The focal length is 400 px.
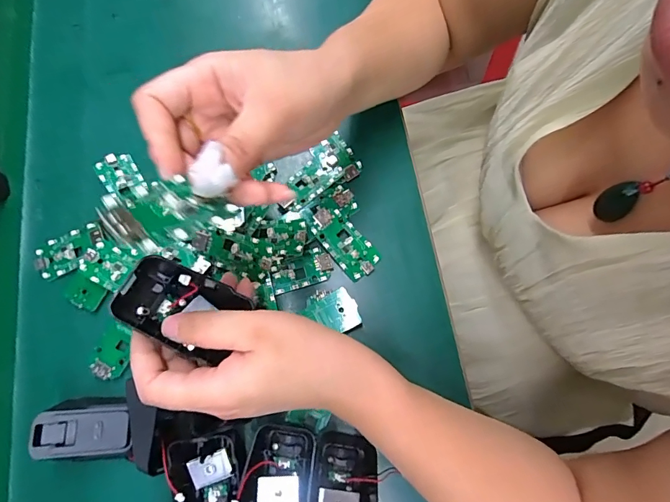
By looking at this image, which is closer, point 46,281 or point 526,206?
point 526,206

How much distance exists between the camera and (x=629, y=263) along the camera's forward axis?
0.19m

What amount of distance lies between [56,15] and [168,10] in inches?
4.30

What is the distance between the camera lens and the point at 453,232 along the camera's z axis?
36.7cm

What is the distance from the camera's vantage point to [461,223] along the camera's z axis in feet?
1.18

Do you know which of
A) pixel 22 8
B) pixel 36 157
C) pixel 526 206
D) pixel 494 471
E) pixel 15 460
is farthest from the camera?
pixel 22 8

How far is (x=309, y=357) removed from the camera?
19.6cm

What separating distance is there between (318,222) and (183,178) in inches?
5.82

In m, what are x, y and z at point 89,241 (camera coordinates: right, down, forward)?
(-0.204, -0.008, 0.326)

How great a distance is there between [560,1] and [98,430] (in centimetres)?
39.7

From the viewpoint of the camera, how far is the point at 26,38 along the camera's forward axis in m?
1.39

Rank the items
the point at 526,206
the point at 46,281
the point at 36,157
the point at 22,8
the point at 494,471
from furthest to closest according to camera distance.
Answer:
the point at 22,8 → the point at 36,157 → the point at 46,281 → the point at 526,206 → the point at 494,471

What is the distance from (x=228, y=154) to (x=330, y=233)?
0.15m

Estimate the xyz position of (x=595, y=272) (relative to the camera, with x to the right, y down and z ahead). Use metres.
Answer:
(0.139, 0.012, 0.214)

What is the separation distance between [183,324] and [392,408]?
0.399ft

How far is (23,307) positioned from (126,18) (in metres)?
0.30

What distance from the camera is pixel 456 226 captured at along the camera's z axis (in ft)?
1.20

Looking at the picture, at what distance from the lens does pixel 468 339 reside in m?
0.36

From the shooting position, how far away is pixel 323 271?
1.068 ft

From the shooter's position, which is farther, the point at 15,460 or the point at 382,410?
the point at 15,460

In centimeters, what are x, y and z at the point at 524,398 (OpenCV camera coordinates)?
(16.6, 13.0, 34.5)

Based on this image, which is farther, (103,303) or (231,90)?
(103,303)

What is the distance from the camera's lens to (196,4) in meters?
0.42
